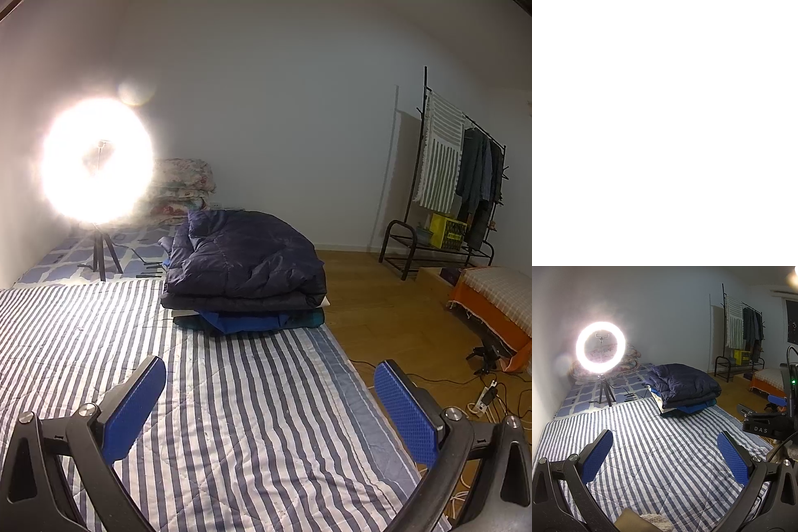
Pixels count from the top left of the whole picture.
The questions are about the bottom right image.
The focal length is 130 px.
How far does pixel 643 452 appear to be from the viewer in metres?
0.416

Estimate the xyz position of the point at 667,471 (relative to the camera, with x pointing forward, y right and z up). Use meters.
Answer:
(0.344, 0.009, -0.225)

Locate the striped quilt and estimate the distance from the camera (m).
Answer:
(655, 450), 0.426 m

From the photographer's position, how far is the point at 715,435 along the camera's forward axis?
0.486m

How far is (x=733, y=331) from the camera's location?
1.590 metres

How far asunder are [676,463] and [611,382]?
3.036ft

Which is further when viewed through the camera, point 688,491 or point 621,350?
point 621,350

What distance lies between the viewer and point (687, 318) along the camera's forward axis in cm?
155.1

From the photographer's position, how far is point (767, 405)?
1242mm

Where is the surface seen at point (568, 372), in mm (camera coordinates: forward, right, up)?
(970, -963, 259)

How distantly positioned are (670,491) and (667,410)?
13.77 inches

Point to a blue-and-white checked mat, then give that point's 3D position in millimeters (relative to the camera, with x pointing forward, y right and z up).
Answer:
(617, 392), at (869, -346, 43)

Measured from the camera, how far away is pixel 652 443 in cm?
45.9

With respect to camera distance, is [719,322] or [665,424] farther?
[719,322]

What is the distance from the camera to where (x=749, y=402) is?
1425 mm

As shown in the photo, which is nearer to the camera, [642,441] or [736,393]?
[642,441]

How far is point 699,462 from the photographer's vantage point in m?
0.382

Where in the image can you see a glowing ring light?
(600, 347)

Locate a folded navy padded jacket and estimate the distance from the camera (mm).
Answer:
[684,384], 541 mm

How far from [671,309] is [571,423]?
1.731 meters

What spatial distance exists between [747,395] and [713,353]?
919 mm
